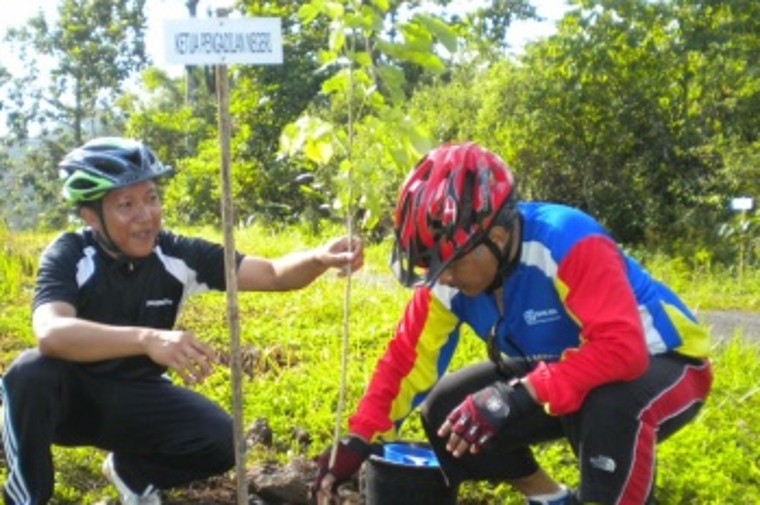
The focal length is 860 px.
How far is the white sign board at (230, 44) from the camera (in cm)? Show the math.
Edges: (162, 41), (282, 41)
Real size: about 32.8 cm
Apparent size = 282 - 162 = 120 px
Distance from the camera = focal length * real size / apparent size = 860 * 32.8 / 120 = 235.1 cm
